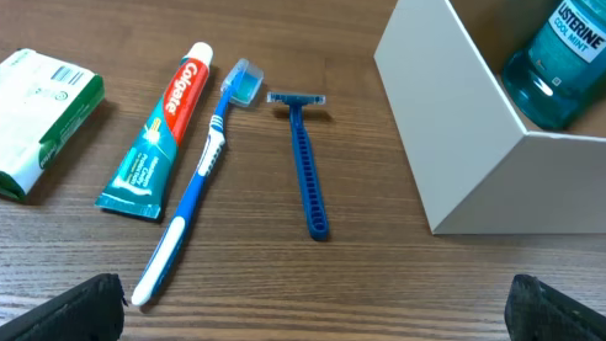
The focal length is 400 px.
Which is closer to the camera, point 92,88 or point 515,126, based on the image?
point 515,126

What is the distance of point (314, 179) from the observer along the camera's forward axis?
25.9cm

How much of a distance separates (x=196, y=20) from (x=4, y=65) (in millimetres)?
154

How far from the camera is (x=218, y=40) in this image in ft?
1.107

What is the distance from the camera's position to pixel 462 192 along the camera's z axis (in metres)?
0.229

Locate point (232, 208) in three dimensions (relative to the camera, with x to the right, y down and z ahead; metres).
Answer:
(-0.043, 0.023, 0.245)

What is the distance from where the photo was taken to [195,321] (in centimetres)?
20.3

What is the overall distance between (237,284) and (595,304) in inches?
9.20

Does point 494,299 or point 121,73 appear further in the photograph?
point 121,73

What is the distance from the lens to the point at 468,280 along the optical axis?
25.0cm

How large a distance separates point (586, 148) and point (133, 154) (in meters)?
0.248

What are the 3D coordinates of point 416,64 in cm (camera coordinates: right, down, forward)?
(8.3, -7.8, 28.6)

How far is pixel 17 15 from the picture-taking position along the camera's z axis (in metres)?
0.305

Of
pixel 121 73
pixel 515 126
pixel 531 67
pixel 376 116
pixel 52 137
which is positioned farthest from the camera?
pixel 531 67

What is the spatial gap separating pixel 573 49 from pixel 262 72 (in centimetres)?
25.2

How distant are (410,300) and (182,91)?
7.65 inches

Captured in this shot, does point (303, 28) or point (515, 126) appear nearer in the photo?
point (515, 126)

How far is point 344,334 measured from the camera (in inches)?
8.46

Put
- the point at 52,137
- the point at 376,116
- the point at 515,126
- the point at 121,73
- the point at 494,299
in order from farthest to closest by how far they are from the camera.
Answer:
the point at 376,116, the point at 121,73, the point at 494,299, the point at 52,137, the point at 515,126

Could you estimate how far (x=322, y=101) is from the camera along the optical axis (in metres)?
0.297

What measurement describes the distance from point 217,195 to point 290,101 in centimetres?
8.9

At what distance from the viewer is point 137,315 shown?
0.199 metres

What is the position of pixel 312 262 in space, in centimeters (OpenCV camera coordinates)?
(0.6, 5.3, 23.5)
